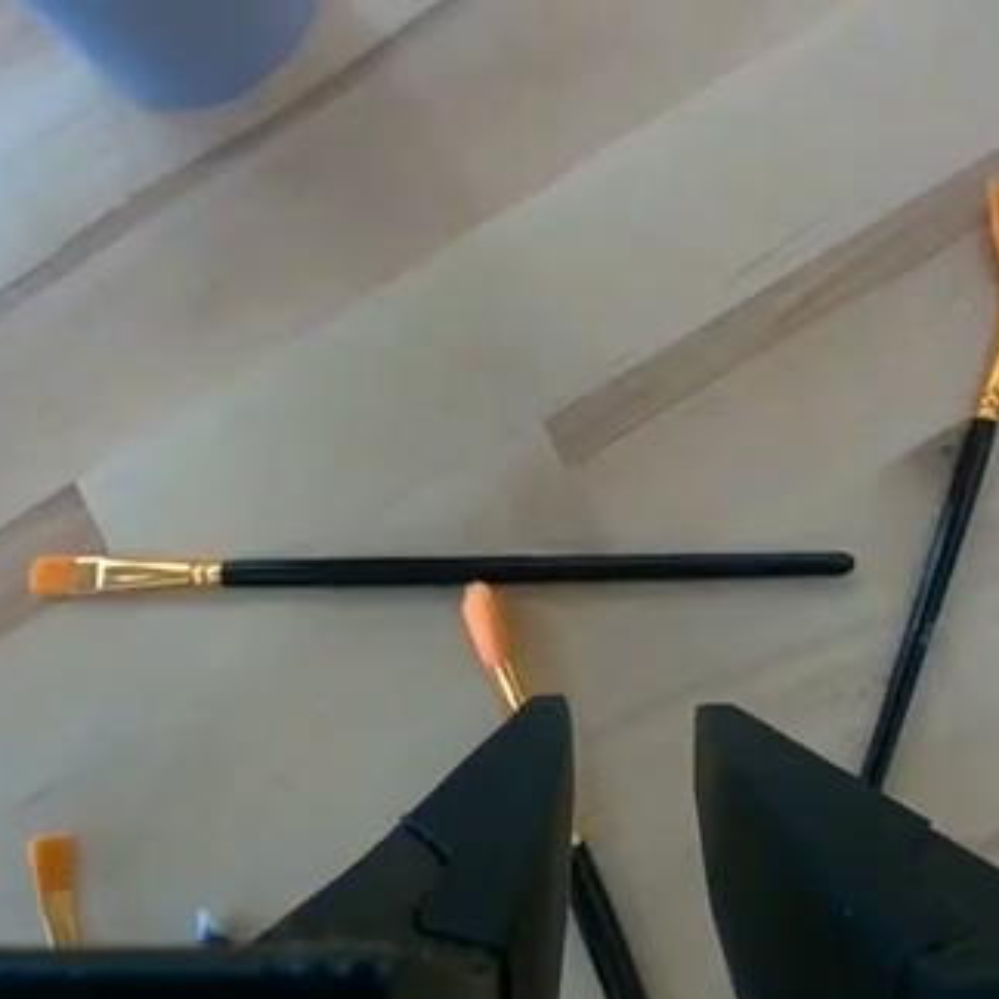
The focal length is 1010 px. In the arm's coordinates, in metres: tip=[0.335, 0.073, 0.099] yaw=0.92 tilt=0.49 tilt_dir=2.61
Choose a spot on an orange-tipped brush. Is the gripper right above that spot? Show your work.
Orange-tipped brush: at (54, 848)
Where the gripper would land: (622, 726)
Error right in the picture ≈ -0.122 m
Error up in the picture ≈ -0.026 m
Picture right, in the arm's axes = (cos(yaw), sin(yaw)) = (cos(0.92), sin(0.92)) = (0.606, 0.796)
Picture up, in the arm's axes = (-sin(yaw), cos(yaw)) = (-0.796, 0.606)
Move = error right · picture right + error up · picture up = -0.122 · (0.606, 0.796) + (-0.026) · (-0.796, 0.606) = (-0.053, -0.113) m
Target = tip + move = (0.335, 0.073) + (-0.053, -0.113) = (0.282, -0.040) m
Distance to move = √((-0.053)² + (-0.113)²) = 0.125 m
Lined up (within 0.02 m)? 0.125 ≥ 0.02, so no
